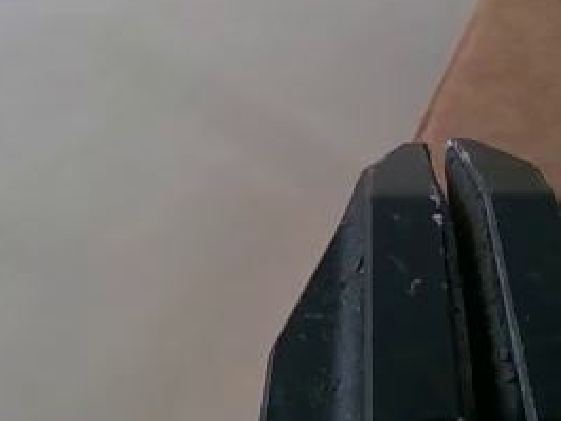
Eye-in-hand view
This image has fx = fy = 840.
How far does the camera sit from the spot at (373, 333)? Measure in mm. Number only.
64
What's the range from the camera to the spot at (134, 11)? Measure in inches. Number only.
7.9
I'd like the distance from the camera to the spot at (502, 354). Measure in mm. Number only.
62
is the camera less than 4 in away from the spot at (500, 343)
yes
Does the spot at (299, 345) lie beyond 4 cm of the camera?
yes
